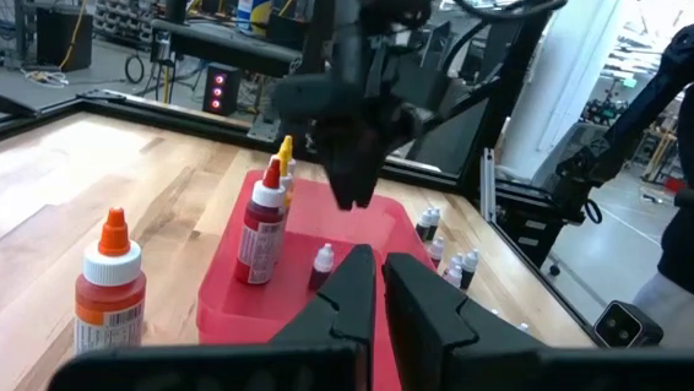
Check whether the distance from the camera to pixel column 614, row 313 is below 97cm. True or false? true
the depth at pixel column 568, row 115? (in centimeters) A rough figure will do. 366
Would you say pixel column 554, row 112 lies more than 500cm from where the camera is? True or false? false
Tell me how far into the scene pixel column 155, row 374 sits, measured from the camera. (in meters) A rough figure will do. 0.03
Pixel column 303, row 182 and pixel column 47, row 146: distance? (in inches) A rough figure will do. 15
